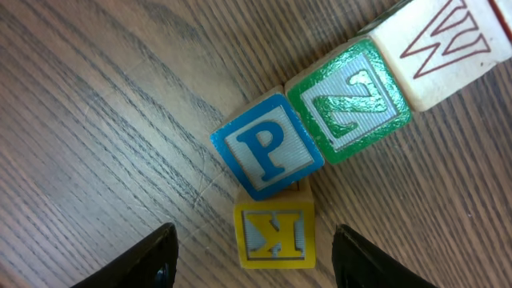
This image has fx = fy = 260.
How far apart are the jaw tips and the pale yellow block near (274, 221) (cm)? 1.0 cm
